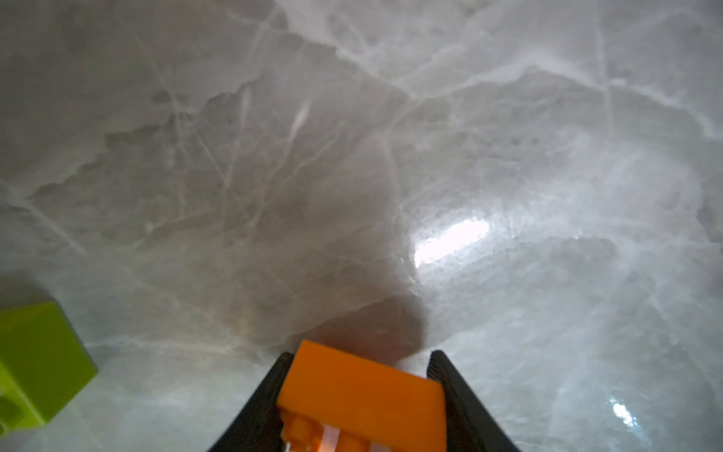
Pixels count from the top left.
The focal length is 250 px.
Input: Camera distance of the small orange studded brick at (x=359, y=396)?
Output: 7.0 centimetres.
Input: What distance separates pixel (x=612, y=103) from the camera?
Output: 7.8 centimetres.
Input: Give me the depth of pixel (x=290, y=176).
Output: 7.9 centimetres.
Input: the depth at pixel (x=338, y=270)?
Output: 9.1 centimetres.
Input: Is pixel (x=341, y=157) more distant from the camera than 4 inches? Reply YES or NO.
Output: NO.
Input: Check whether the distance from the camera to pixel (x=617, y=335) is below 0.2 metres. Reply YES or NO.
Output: YES.
